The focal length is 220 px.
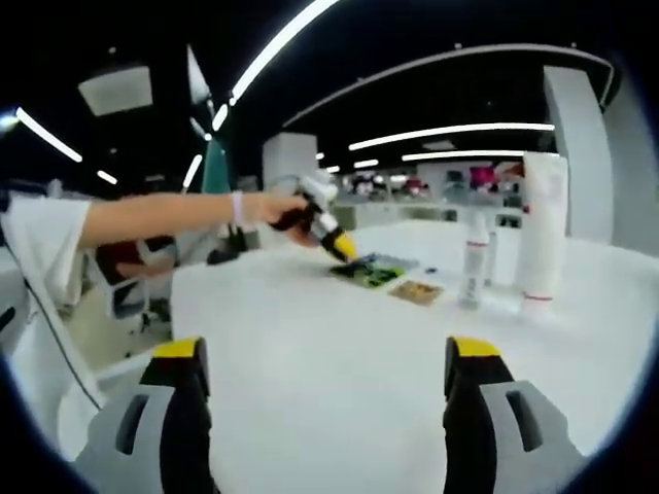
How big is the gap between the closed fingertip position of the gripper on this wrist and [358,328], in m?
0.109

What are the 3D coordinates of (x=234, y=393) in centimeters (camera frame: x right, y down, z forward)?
(-7.5, 11.9, 13.5)

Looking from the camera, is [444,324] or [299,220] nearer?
[444,324]

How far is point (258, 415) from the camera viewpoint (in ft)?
0.381

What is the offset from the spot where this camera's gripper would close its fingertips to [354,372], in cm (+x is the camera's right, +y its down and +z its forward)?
(1.1, 5.2, 3.4)

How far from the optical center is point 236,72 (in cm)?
207.2

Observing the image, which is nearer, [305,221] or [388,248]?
[305,221]

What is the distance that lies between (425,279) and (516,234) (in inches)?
25.25

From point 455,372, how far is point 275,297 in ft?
0.930

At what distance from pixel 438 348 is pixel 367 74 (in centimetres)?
341.0

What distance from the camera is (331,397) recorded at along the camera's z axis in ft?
0.444

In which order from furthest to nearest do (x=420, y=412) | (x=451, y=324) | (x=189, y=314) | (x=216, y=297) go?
1. (x=216, y=297)
2. (x=189, y=314)
3. (x=451, y=324)
4. (x=420, y=412)

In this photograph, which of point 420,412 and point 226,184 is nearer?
point 420,412

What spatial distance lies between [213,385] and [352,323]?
0.533 ft

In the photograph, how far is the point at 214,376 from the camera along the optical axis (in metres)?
0.151

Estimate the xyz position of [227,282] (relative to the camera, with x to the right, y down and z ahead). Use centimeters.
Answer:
(-19.4, 7.1, 38.7)

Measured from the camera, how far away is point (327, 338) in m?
0.214

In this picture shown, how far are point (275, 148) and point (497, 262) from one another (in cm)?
455.7

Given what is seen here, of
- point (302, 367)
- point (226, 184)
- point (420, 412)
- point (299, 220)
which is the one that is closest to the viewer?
point (420, 412)

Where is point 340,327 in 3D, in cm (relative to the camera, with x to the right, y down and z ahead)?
(1.4, 9.2, 23.2)

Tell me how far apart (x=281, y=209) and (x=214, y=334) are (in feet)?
0.931

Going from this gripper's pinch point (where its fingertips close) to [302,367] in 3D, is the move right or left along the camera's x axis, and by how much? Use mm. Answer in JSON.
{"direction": "left", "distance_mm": 34}

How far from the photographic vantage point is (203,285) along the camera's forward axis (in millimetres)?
370

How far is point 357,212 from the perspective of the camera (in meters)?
3.142

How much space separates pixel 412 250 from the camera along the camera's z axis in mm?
526

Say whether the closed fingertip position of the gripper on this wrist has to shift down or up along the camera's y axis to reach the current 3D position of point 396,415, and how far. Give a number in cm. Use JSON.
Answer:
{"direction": "down", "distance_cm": 6.1}

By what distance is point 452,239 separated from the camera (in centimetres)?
61.4
